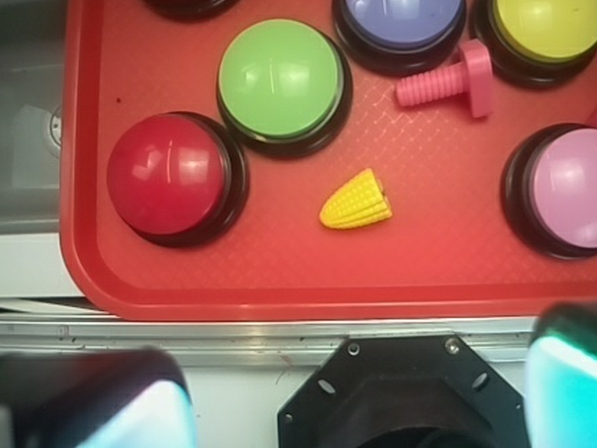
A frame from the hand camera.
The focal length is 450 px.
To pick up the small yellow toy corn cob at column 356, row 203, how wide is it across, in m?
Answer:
Roughly 0.028 m.
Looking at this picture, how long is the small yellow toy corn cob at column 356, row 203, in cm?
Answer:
It's 4.2 cm long.
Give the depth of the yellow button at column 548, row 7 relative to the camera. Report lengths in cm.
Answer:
Roughly 26.3 cm from the viewpoint.
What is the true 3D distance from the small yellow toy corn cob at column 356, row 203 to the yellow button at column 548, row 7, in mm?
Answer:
Just about 166 mm.
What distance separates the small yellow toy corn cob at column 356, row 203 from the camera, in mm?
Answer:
Estimated at 268 mm.
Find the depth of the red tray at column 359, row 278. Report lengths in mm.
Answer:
288 mm, roughly.
